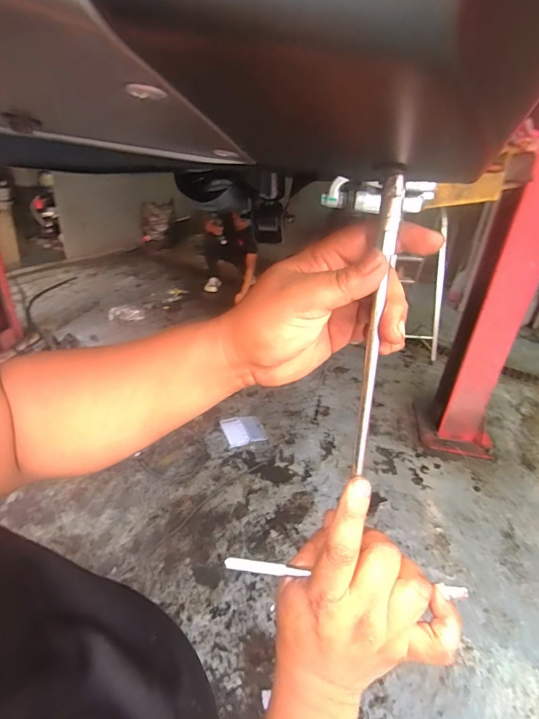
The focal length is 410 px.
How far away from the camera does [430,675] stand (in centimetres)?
133.5

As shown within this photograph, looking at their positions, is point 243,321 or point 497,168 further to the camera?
point 497,168

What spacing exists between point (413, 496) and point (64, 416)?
1.94 meters

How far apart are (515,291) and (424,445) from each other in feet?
2.98

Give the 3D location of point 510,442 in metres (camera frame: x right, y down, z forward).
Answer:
(1.353, 0.466, 2.295)

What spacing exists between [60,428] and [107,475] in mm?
1761

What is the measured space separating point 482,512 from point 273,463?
0.99m

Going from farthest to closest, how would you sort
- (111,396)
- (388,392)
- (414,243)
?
(388,392) → (111,396) → (414,243)

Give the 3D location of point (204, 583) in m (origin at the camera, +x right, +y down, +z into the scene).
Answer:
(-0.240, 0.830, 1.513)

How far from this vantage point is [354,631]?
277 millimetres

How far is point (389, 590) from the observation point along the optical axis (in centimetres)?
27.8

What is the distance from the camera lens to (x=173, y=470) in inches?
77.70

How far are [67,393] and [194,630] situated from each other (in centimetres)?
138.9

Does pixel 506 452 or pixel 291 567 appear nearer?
pixel 291 567

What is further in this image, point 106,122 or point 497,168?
point 497,168

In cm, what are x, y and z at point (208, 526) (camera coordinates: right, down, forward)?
(-25.8, 70.7, 172.9)

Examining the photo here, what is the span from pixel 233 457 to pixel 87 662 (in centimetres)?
181.6

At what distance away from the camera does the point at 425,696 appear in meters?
1.28

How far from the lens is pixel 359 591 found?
277 mm

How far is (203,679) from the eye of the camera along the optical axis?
1.259ft

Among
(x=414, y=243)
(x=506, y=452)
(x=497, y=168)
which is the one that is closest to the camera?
(x=414, y=243)

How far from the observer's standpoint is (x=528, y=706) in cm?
126.6

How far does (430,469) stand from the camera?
2085 millimetres
